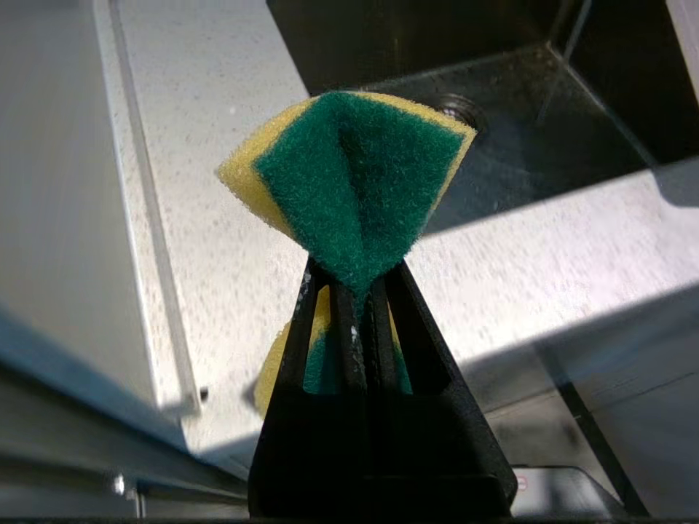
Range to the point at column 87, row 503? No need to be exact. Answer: 25 centimetres.
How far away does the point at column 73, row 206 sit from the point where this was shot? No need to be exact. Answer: 22 centimetres.
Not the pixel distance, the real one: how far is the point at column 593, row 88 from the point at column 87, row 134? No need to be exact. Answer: 77 centimetres.
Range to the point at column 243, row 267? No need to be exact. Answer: 35 centimetres.
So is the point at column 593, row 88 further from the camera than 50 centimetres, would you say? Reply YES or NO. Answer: YES.
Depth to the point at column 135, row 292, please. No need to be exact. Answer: 28 centimetres.
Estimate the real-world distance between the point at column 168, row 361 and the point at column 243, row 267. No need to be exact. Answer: 10 centimetres.
